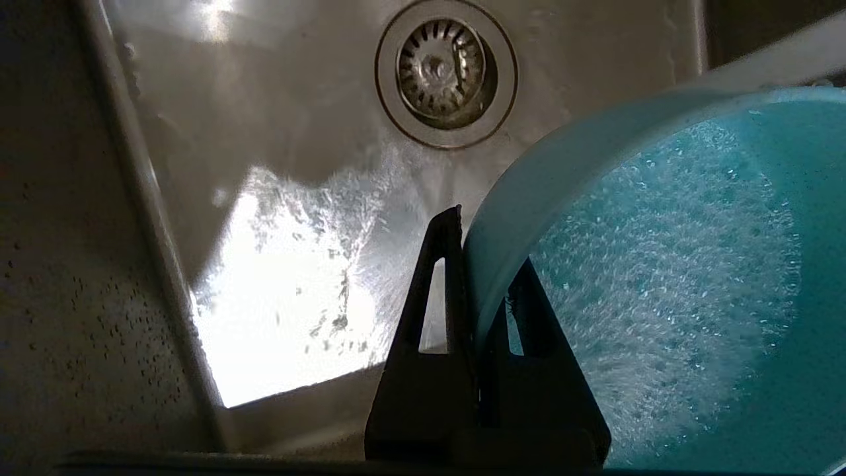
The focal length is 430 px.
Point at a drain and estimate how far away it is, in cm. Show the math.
Location: (445, 55)
Edge pixels: (376, 74), (516, 74)
Size in the image = 516 - 376 = 140 px
Actual size ≈ 11.4 cm
Depth = focal length × actual size / size in the image = 430 × 11.4 / 140 = 35.0 cm
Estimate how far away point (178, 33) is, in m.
0.290
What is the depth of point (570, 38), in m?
0.358
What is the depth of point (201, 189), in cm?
30.7
